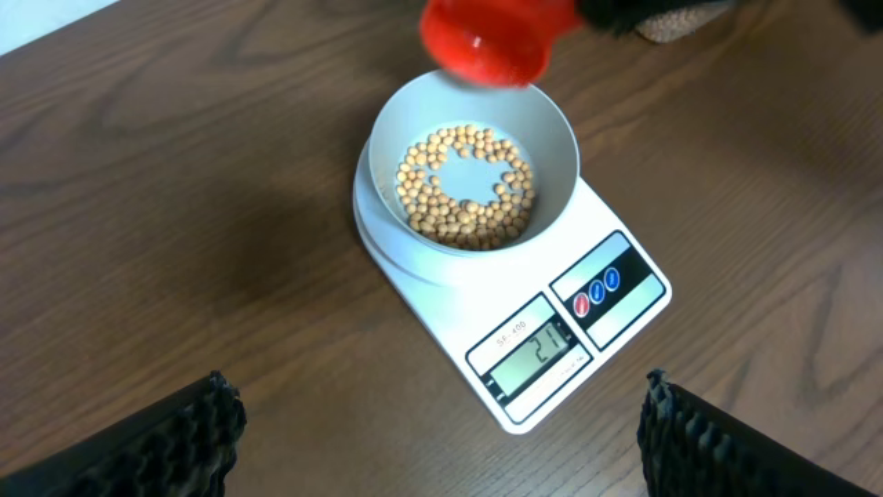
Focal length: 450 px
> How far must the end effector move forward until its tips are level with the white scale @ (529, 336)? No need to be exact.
about 16 centimeters
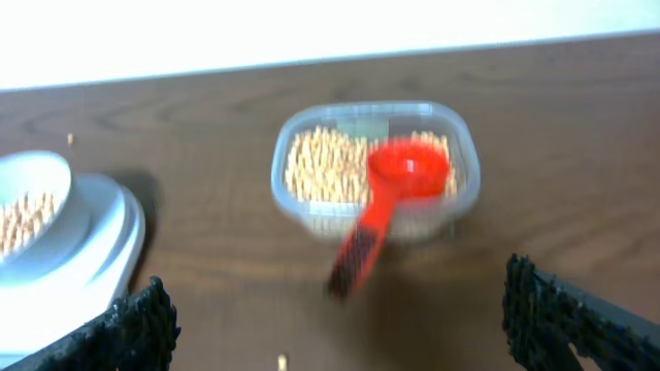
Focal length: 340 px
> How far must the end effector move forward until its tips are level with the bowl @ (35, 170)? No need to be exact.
about 20 centimeters
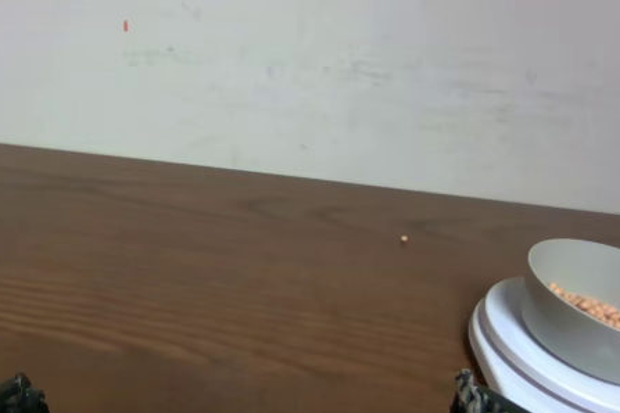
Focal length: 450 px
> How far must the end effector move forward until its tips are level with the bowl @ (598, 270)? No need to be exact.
about 23 centimeters
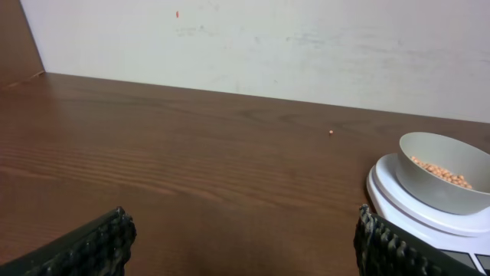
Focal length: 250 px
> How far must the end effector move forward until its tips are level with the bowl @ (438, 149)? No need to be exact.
about 23 centimeters
